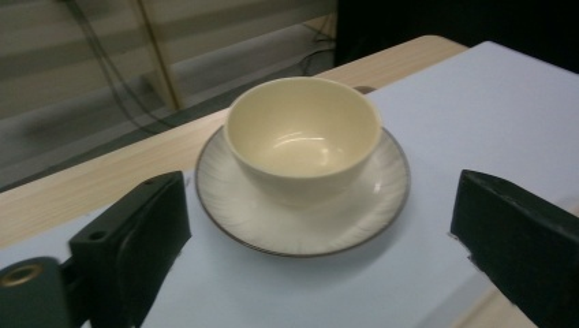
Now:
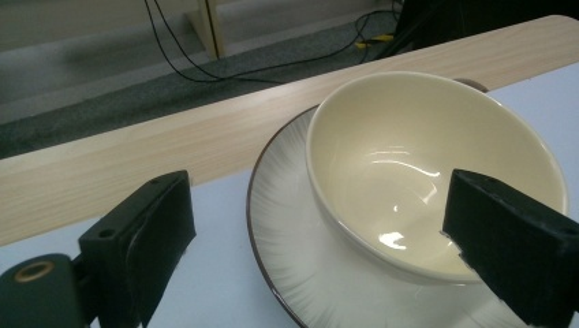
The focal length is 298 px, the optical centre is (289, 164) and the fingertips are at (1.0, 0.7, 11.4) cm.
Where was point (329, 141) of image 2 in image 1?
[244, 133]
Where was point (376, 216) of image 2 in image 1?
[291, 166]
